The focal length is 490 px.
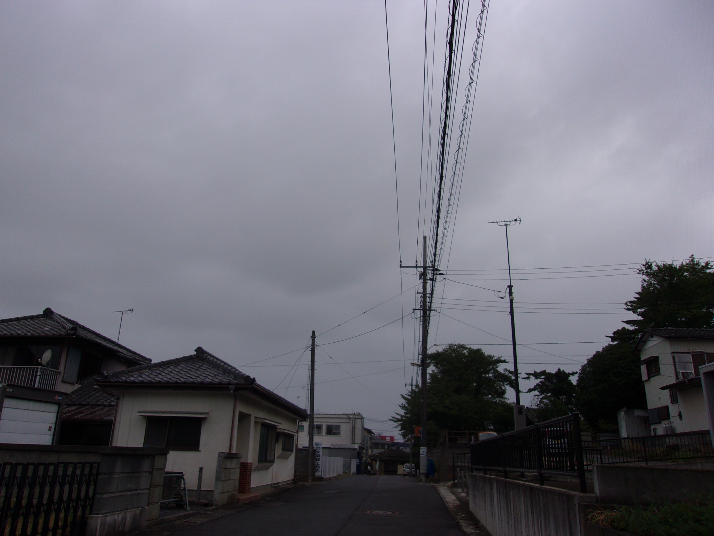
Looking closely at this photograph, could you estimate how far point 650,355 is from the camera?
28828mm

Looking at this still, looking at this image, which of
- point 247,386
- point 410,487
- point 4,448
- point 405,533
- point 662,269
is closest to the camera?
point 4,448

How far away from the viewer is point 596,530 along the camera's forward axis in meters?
4.13

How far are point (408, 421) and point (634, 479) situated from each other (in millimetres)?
44698

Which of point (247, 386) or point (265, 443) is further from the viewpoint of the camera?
point (265, 443)

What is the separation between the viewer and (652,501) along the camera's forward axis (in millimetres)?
4316

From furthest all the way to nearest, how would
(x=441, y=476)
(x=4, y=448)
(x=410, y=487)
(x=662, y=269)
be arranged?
(x=662, y=269) > (x=441, y=476) > (x=410, y=487) > (x=4, y=448)

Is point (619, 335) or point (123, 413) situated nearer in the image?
point (123, 413)

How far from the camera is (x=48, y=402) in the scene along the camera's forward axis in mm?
16531

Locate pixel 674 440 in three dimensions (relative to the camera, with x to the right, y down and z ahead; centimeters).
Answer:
(755, 409, 1156)

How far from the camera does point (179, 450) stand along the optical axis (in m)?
13.4

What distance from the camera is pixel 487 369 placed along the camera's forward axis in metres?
46.6

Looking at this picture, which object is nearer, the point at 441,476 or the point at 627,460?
the point at 627,460

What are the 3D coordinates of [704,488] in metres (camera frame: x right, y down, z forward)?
(2.93, 1.85, 4.09)

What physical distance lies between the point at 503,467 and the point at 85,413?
16.8 metres

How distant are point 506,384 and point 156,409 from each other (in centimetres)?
3955

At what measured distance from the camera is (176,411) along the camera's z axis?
13.7 m

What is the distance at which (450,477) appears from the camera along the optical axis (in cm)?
3180

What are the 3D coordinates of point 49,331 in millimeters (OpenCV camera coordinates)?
(-13230, 2736, 20906)

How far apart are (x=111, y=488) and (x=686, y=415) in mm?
26375

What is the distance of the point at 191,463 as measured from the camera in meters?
13.3

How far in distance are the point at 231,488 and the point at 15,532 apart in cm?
744

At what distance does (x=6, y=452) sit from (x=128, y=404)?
253 inches
